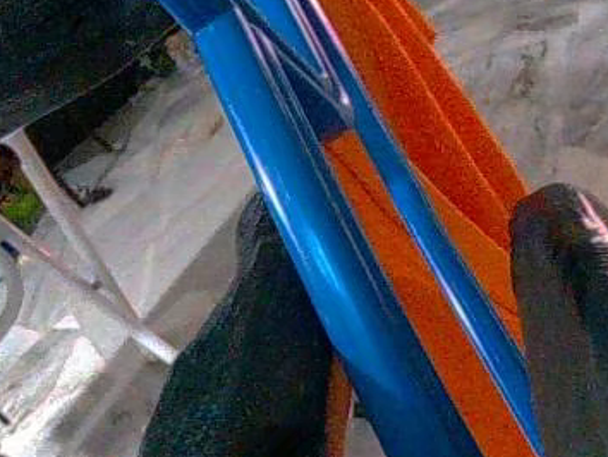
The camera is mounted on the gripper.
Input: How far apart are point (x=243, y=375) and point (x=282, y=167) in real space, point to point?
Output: 2.2 cm
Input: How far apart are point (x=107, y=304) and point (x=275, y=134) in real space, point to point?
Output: 101.1 cm
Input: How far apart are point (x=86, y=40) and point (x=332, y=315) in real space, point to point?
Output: 7.9 cm
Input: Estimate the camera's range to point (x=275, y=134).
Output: 7.6 cm
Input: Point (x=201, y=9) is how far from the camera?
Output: 8.5 cm
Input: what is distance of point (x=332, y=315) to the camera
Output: 6.9 cm
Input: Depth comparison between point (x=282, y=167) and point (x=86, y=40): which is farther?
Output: point (x=86, y=40)
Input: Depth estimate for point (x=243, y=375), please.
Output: 6.3 cm
